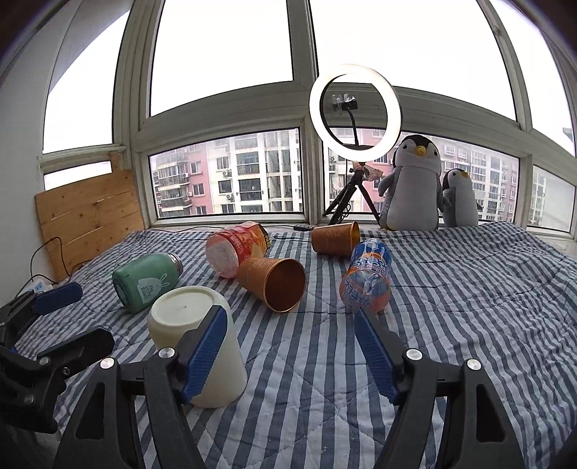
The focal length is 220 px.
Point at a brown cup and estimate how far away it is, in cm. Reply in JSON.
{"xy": [277, 280], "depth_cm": 32.8}
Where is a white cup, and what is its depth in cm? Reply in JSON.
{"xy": [179, 311], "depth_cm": 14.7}
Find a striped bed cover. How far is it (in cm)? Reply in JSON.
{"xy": [451, 284], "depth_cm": 29.7}
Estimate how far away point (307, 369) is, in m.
0.195
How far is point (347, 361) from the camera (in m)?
0.200
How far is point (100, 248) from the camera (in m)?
0.552
